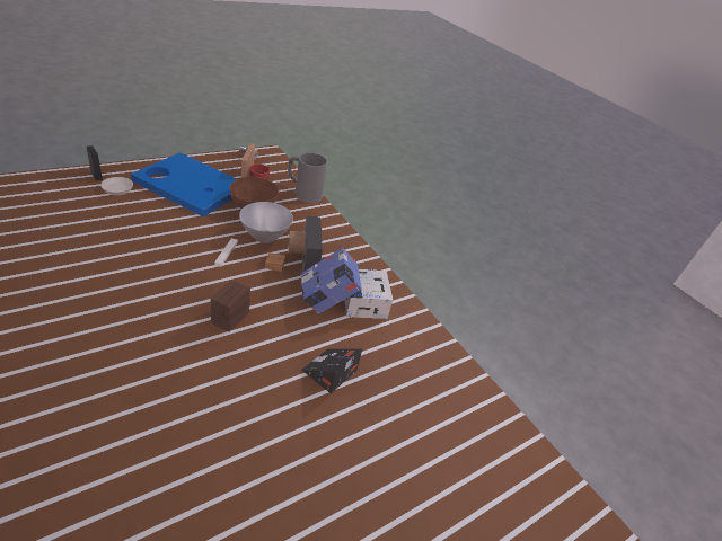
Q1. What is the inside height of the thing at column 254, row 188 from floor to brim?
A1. 2 inches

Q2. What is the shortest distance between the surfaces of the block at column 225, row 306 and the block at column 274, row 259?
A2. 5 inches

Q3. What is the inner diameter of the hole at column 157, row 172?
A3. 2 inches

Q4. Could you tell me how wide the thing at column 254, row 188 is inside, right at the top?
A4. 4 inches

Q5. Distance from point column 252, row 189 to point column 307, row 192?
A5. 5 inches

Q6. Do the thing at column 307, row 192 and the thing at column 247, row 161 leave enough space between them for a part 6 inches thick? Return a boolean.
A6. false

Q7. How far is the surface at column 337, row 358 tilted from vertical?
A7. 50 degrees

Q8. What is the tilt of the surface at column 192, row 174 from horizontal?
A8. 0 degrees

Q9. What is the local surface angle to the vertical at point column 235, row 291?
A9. 89 degrees

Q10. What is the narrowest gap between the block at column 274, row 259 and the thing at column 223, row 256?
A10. 3 inches

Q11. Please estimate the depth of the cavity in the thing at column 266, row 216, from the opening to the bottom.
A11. 2 inches

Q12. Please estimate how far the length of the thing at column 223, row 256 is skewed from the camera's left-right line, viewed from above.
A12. 79 degrees

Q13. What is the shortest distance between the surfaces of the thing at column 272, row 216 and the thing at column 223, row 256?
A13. 1 inch

